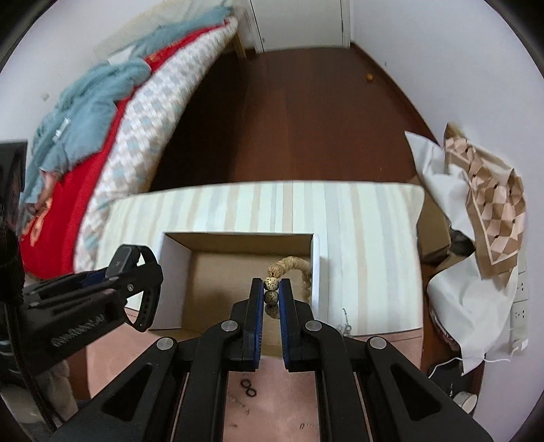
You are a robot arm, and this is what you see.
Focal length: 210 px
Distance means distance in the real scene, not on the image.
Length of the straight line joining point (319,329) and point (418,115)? In the real scene, point (319,329) and point (418,115) are separated by 1.260 m, point to point.
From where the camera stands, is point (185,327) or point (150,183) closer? Between point (185,327) and point (150,183), the one that comes first in depth is point (185,327).
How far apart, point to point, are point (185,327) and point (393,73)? Going straight from point (185,327) to point (393,73) covers 1.613 m.
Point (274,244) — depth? The camera sees point (274,244) at a depth of 0.228 m.
